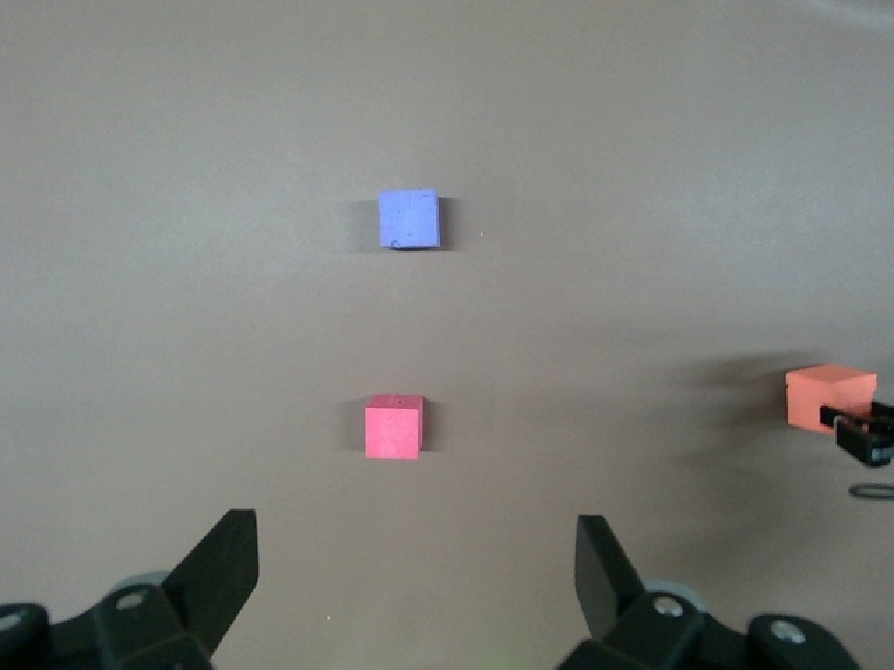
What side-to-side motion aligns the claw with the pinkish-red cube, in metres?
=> That's 0.054 m left.
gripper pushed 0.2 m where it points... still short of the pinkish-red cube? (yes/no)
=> yes
